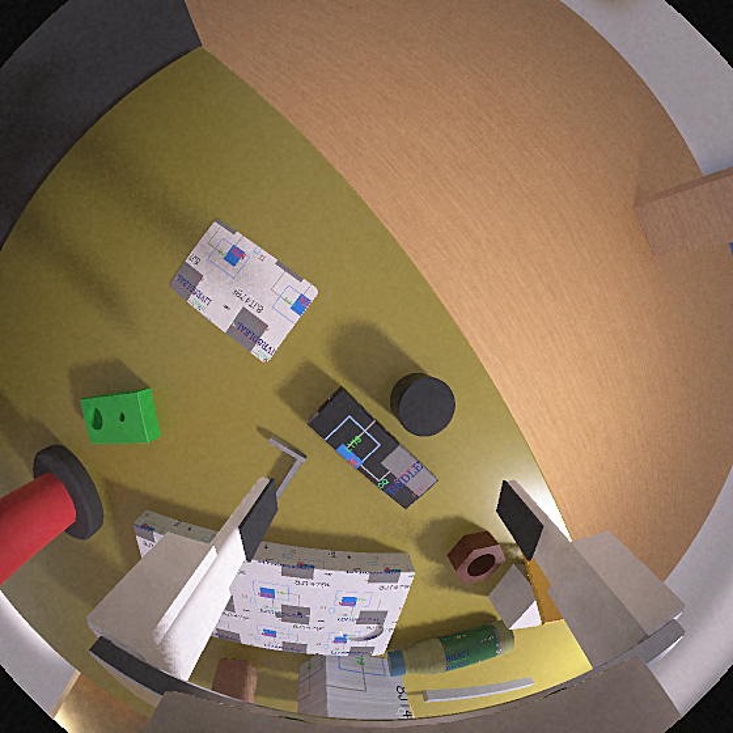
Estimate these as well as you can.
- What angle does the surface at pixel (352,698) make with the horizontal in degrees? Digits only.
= 90
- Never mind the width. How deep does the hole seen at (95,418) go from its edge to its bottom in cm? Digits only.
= 0.8
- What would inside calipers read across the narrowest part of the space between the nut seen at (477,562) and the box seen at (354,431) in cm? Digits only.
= 6.5
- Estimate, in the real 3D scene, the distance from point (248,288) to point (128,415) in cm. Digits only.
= 11.5
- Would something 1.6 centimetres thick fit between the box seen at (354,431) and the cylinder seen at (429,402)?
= no
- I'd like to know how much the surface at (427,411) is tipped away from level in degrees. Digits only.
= 0
